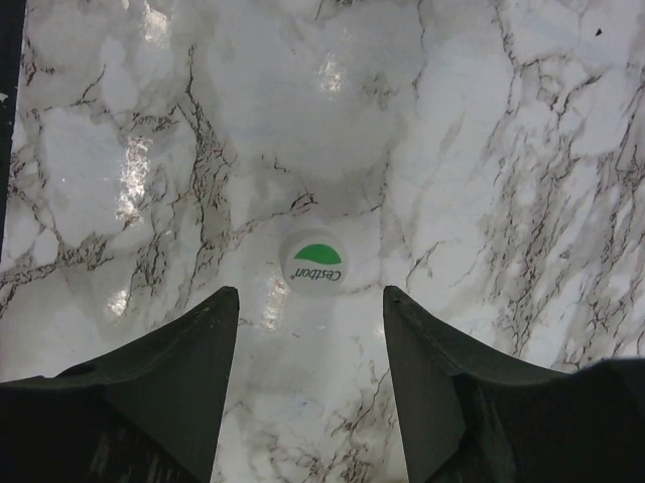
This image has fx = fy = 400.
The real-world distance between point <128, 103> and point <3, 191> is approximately 6.6 cm.
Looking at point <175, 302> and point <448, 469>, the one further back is point <175, 302>.
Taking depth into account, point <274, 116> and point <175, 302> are 10.1 cm apart.
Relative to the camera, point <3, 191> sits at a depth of 16.7 cm.
